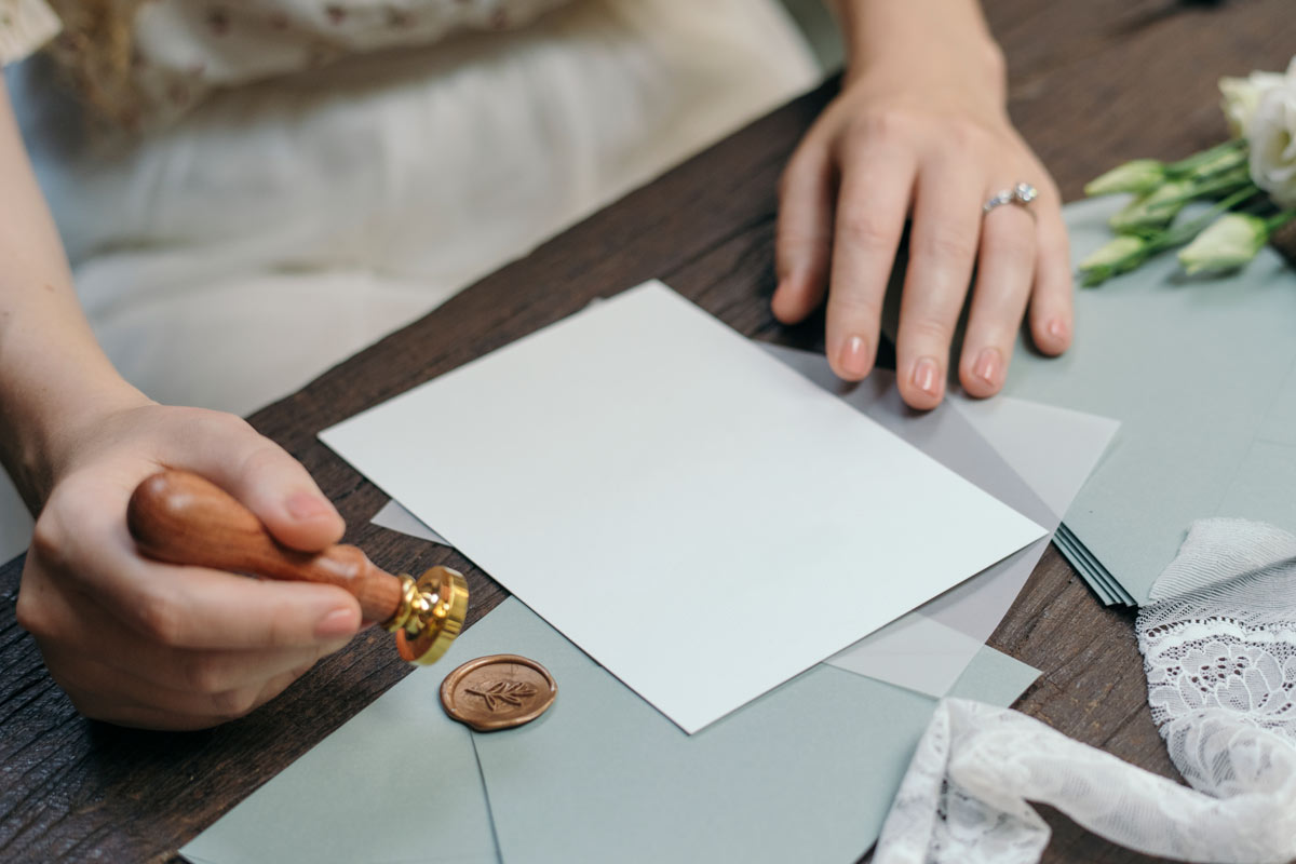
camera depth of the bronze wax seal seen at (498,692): 0.374 m
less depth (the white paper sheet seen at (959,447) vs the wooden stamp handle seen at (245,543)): the wooden stamp handle
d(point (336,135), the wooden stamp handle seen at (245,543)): 0.321 m
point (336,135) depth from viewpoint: 0.613 m
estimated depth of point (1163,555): 0.402 m
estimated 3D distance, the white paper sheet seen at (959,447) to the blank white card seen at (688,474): 0.084 m
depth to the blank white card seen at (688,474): 0.435 m
